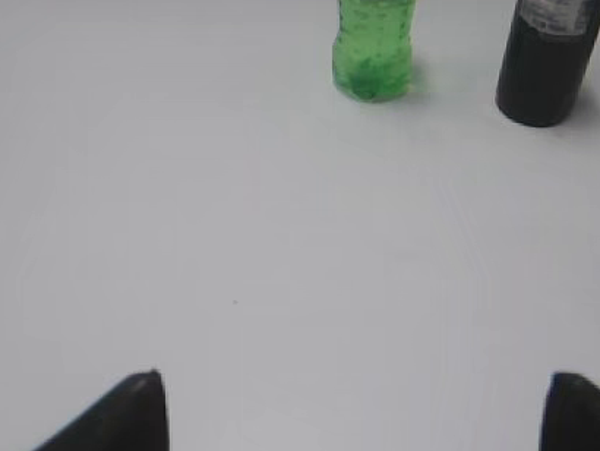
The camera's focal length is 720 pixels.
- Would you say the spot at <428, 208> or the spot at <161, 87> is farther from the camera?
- The spot at <161, 87>
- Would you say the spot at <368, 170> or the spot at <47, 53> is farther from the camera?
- The spot at <47, 53>
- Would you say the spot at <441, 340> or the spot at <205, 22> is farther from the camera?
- The spot at <205, 22>
